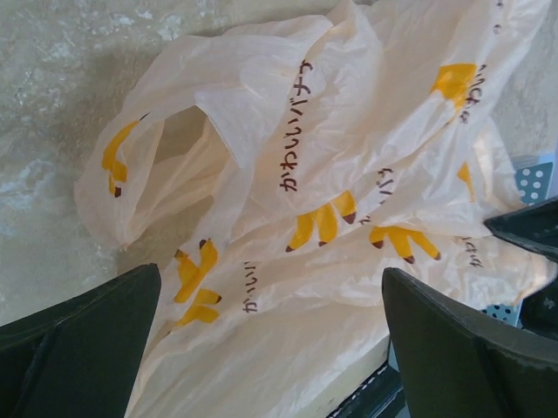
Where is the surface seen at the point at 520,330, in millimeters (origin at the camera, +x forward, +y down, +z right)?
(85, 28, 56)

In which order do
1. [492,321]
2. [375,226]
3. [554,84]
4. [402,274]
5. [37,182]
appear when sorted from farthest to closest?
[554,84], [375,226], [37,182], [402,274], [492,321]

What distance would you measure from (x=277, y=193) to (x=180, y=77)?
0.079 meters

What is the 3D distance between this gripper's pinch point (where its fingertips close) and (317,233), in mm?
92

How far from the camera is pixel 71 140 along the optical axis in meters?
0.204

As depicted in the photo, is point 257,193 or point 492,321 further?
point 257,193

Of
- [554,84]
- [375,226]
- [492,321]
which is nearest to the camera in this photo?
[492,321]

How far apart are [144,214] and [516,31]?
9.68 inches

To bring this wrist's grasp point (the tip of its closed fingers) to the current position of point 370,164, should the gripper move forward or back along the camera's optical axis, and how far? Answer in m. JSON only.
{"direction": "forward", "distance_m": 0.062}

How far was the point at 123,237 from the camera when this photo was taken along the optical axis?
0.621 feet

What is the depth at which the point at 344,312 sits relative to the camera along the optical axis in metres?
0.279

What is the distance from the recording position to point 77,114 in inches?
7.97

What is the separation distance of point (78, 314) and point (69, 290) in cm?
15.3

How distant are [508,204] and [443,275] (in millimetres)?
96

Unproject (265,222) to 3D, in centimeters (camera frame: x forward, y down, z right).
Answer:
(22.3, 0.8, -0.8)

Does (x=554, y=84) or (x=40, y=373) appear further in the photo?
(x=554, y=84)

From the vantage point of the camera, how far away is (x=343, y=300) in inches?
10.33

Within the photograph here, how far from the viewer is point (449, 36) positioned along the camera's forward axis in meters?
0.215

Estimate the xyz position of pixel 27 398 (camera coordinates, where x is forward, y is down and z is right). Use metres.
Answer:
(0.073, 0.037, -0.049)

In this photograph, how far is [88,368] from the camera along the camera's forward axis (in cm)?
9.5

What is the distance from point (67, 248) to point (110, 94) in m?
0.091

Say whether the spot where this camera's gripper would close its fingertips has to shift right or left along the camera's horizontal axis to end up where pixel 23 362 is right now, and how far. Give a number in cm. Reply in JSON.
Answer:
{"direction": "left", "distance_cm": 4.5}

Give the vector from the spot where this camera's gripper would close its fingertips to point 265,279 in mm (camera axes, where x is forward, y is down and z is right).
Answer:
(96, 20, -5)

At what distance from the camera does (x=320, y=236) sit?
23.7cm

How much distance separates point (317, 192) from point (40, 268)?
16.0 cm

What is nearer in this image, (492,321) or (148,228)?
(492,321)

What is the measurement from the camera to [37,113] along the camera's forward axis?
192mm
